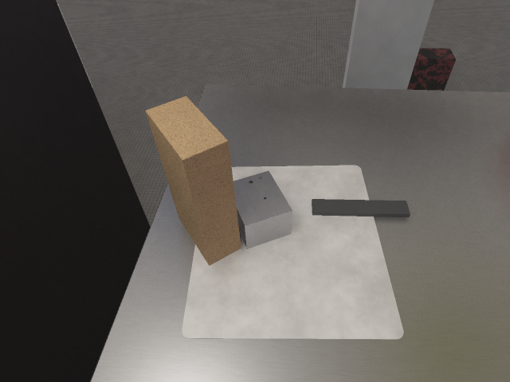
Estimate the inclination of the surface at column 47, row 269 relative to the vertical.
approx. 0 degrees
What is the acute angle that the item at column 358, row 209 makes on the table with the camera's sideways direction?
approx. 3 degrees
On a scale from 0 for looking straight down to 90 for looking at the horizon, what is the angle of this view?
approx. 43 degrees
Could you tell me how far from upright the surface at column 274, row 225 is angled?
approx. 0 degrees
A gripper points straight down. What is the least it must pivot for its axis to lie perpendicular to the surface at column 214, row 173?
approx. 90 degrees
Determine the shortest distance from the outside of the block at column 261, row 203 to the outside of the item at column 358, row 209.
approx. 5 cm
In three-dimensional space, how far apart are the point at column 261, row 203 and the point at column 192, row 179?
approx. 16 cm
